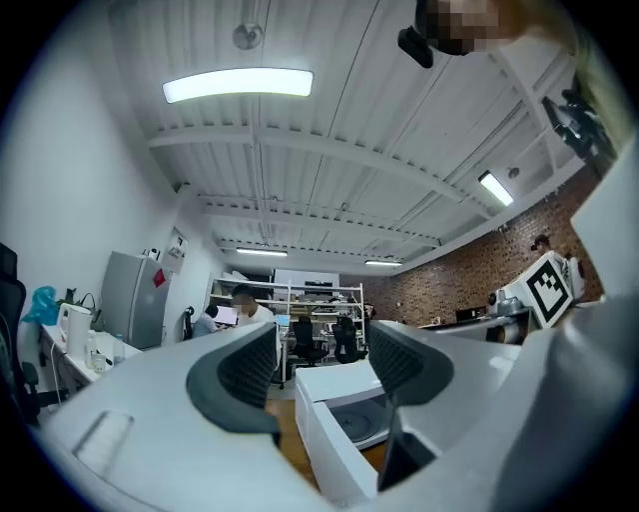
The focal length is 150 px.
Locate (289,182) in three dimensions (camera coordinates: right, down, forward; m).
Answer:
(-0.570, -1.178, 2.425)

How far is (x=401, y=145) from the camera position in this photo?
5.764 feet

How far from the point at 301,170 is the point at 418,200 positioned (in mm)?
2421

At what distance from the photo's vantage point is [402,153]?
1.86 metres

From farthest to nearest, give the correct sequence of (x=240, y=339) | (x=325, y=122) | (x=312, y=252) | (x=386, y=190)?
(x=312, y=252)
(x=386, y=190)
(x=325, y=122)
(x=240, y=339)

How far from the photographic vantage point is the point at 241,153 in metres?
1.90

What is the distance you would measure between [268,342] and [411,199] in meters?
3.44

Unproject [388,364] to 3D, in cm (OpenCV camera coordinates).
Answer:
(3.6, 6.1, 6.6)

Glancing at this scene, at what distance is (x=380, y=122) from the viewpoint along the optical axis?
1524 mm

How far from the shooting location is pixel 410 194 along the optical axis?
263.2cm

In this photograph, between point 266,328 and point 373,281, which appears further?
point 373,281

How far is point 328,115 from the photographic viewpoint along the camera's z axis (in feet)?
4.86

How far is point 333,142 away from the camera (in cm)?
176.2

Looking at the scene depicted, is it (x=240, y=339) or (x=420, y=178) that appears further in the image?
(x=420, y=178)

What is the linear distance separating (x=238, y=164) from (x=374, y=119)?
2.12 m

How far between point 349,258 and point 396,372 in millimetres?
4809

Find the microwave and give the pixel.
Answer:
(333, 385)

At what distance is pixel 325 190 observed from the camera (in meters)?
2.61
